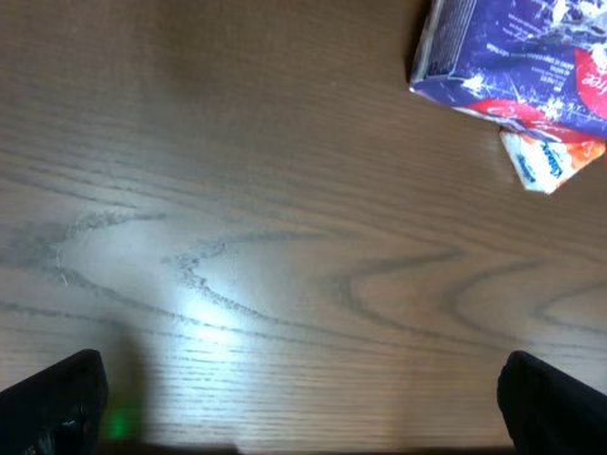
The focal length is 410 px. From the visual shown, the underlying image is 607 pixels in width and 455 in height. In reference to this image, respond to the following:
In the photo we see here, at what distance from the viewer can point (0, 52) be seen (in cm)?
20.9

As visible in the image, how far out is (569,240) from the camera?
13.67 inches

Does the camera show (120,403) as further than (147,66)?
Yes

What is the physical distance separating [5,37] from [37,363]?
197 millimetres

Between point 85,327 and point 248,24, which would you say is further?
point 85,327

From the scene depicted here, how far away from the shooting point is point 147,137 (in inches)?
9.42

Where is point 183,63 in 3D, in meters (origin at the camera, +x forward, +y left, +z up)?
(0.231, 0.068, 0.093)

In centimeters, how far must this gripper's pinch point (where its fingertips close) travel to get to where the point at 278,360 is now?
22.8

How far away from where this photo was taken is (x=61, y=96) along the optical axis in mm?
222

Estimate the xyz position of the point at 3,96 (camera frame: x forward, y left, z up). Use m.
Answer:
(0.215, 0.159, 0.070)

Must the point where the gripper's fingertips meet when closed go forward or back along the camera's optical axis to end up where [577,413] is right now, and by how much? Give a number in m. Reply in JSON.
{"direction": "back", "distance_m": 0.025}

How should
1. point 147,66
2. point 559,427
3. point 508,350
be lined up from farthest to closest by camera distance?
point 508,350, point 147,66, point 559,427

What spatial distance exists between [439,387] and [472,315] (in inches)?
2.88

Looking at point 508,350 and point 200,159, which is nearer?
point 200,159

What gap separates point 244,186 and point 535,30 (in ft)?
0.597

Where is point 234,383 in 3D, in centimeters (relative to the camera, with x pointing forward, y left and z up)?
(30.8, 5.2, -11.8)

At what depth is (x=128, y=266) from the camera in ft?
0.855

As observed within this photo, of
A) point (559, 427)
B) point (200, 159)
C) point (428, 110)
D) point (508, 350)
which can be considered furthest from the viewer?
point (508, 350)

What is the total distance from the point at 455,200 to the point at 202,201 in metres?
0.183

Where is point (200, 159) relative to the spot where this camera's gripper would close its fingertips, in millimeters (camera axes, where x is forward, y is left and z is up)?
(156, 62, 75)

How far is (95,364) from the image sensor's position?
0.298ft

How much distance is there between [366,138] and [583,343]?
309 millimetres

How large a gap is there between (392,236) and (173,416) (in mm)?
211

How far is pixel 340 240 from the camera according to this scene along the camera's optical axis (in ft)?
0.960

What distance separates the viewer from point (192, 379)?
0.979 ft

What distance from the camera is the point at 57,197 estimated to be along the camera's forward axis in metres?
0.237

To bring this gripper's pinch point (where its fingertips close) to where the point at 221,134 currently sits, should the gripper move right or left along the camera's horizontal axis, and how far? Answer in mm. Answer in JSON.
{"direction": "left", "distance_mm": 48}
